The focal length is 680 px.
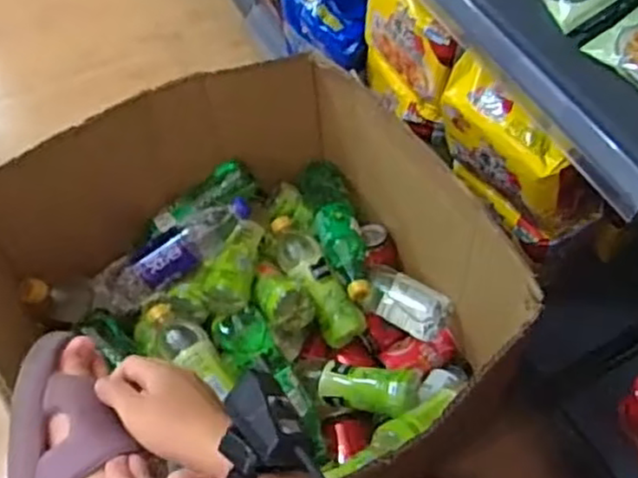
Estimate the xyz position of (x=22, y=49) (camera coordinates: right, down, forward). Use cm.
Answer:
(-65.2, -42.4, 161.2)

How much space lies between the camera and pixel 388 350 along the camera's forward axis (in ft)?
3.292

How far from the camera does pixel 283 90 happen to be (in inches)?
37.60

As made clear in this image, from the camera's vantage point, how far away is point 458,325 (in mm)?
968

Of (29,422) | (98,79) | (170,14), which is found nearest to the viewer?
(29,422)

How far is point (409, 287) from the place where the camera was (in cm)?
102.6

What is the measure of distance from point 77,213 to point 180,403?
1.681ft

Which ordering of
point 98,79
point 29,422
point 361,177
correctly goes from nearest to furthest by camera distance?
point 29,422 < point 361,177 < point 98,79

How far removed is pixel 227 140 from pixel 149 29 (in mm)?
741

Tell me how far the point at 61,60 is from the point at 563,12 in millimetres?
1208

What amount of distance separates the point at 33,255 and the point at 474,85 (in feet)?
1.936

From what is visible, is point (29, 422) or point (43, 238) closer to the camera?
point (29, 422)

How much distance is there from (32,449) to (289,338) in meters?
0.467

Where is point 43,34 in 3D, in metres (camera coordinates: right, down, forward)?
(-0.621, -0.469, 1.644)

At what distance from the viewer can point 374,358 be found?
1005mm

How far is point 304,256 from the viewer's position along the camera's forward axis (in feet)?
3.317

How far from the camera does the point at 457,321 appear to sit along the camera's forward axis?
38.18 inches

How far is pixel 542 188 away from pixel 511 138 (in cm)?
7.0

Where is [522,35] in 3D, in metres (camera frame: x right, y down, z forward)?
(0.235, -0.237, 0.759)

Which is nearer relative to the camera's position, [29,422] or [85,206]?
[29,422]

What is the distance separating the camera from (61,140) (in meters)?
0.868

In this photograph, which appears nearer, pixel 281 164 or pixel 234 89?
pixel 234 89

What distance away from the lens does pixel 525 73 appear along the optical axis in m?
0.756
